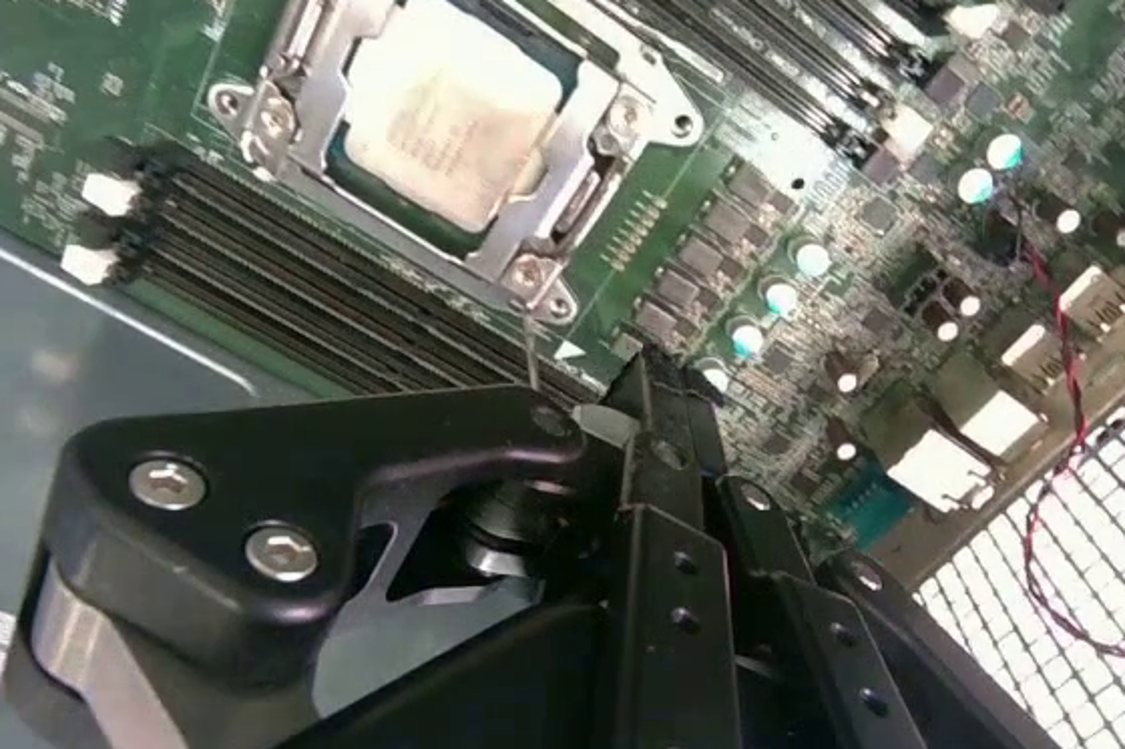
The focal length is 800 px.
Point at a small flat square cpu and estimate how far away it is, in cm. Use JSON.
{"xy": [451, 115], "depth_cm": 18.3}
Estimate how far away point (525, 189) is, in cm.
19.3
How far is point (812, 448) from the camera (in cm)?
23.5
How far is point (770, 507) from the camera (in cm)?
12.4
